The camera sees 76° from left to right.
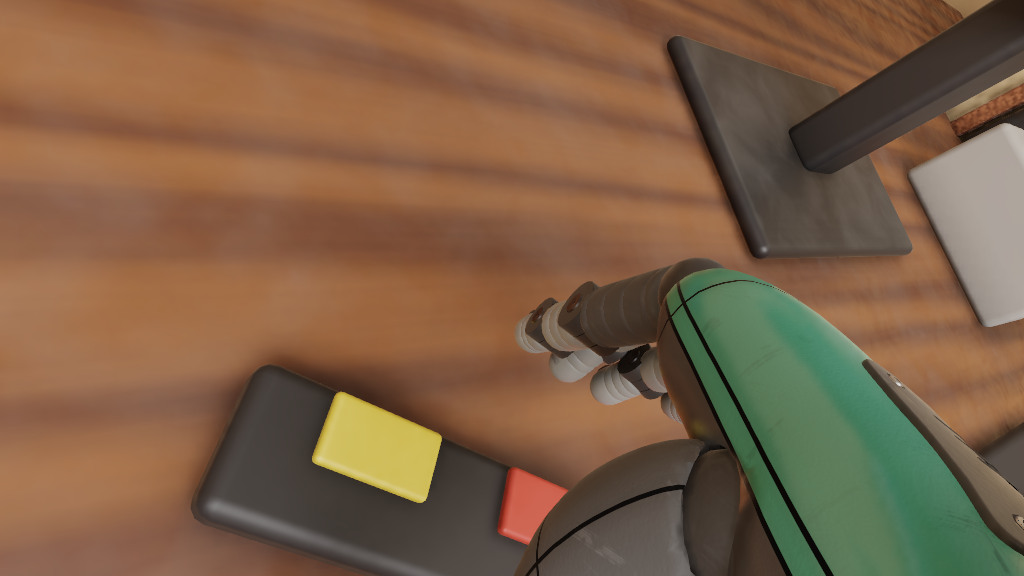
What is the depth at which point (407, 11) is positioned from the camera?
0.33 metres

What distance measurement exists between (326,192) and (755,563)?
222mm

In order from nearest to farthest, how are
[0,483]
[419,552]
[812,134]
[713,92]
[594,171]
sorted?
[0,483] → [419,552] → [594,171] → [713,92] → [812,134]

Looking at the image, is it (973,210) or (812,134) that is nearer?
(812,134)

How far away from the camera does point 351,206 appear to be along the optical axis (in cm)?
26.7

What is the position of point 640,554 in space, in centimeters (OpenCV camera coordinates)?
(1.8, 3.8, 9.3)

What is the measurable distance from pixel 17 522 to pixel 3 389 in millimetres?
36

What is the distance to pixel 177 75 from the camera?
0.24 metres

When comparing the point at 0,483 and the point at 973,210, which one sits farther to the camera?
the point at 973,210

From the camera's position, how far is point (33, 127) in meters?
0.21

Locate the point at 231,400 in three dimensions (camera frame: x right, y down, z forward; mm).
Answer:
(-90, 36, 210)

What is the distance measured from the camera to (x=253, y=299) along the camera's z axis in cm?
22.8

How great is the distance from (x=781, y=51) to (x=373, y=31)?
465mm

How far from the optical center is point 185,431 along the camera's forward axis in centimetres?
19.9

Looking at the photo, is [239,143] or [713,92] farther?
[713,92]

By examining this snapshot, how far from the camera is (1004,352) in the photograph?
66.8 cm

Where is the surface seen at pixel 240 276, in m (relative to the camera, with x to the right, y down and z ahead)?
(-0.095, -0.004, 0.228)

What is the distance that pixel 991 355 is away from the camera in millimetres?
642

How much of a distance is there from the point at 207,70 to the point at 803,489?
0.835 feet

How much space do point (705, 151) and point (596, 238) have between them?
0.520ft

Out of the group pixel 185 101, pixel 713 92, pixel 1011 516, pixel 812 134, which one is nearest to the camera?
pixel 1011 516

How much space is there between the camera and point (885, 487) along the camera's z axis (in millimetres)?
77

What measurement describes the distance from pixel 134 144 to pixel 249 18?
3.26 inches
